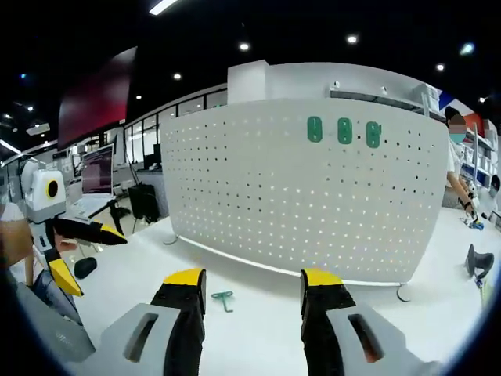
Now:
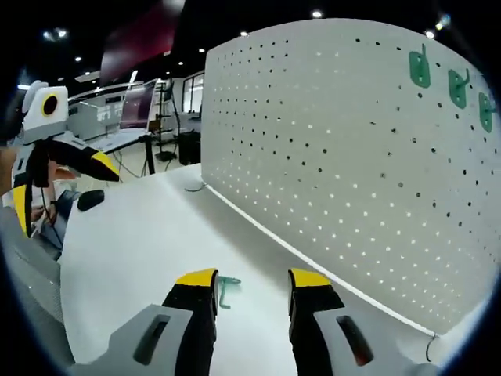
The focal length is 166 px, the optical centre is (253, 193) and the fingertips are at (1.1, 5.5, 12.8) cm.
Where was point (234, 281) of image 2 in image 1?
[228, 294]
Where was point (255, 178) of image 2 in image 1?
[219, 224]
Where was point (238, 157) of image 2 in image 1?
[203, 212]
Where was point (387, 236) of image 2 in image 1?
[339, 239]
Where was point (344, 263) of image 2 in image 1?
[316, 265]
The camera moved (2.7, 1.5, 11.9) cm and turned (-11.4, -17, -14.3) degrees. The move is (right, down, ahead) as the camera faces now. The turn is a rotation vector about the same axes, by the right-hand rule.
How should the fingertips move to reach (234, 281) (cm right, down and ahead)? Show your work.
In image 1: (228, 294)
Lens distortion: too large to triangulate
Depth by eye: about 20.2 cm
Right of the camera: about -2.6 cm
Down from the camera: about 11.9 cm
From the fingertips = (right, down, depth) - fingertips = (-2.6, 11.9, 20.2) - (1.1, 5.5, 12.8) = (-3.7, 6.4, 7.4) cm
Between the fingers? no
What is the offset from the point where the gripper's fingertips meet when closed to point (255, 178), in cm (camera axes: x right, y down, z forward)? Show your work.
In image 1: (219, 224)
Lens distortion: too large to triangulate
Depth by eye: about 29.1 cm
Right of the camera: about 0.5 cm
Down from the camera: about -2.8 cm
From the fingertips = (right, down, depth) - fingertips = (0.5, -2.8, 29.1) - (1.1, 5.5, 12.8) = (-0.6, -8.3, 16.3) cm
Between the fingers? no
